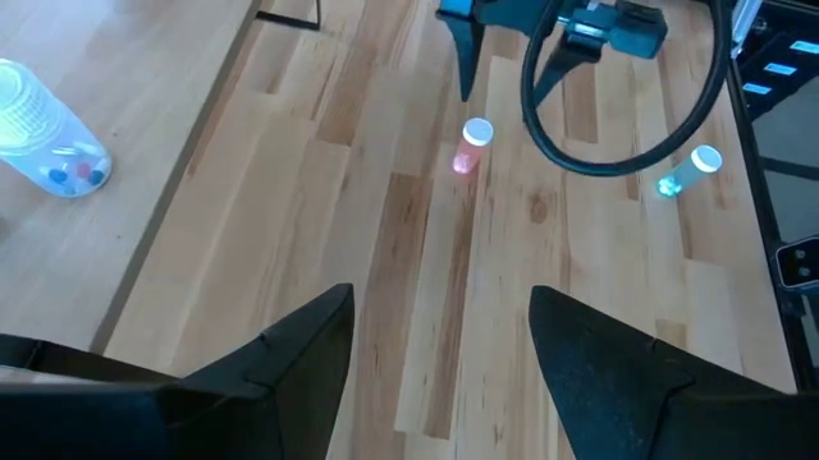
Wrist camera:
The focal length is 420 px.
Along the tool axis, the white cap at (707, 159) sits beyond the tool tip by 0.302 m.
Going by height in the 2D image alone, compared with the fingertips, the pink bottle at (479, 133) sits higher.
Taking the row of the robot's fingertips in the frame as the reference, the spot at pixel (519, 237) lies above it.
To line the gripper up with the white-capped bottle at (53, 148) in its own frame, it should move 0.169 m to the left and 0.029 m up.
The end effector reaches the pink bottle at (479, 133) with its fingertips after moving 0.049 m to the right, 0.013 m up and 0.285 m forward.
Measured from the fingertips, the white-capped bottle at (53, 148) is 0.192 m away.
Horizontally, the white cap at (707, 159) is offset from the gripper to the right.
